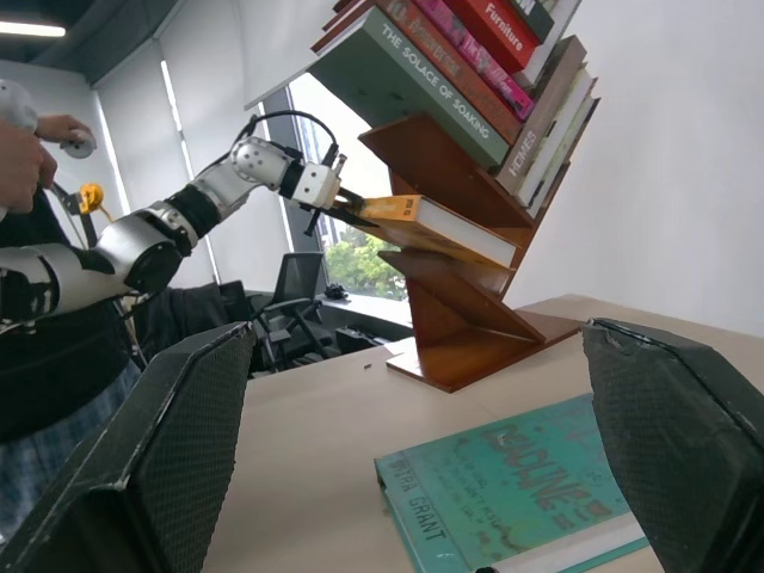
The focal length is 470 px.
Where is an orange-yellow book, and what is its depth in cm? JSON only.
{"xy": [412, 221], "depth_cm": 48.5}
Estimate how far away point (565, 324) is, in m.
0.71
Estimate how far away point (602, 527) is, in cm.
30.7
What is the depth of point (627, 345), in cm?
8.3
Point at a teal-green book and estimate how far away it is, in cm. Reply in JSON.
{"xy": [516, 494], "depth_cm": 35.0}
